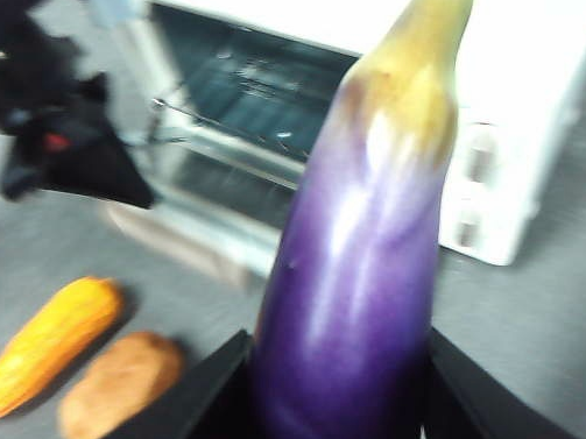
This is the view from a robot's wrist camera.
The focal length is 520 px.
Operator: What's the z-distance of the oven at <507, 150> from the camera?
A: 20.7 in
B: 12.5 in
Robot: B
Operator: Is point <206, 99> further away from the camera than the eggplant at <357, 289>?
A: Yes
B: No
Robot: A
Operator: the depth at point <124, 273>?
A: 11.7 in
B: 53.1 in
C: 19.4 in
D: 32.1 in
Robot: C
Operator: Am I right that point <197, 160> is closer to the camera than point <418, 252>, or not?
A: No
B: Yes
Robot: A
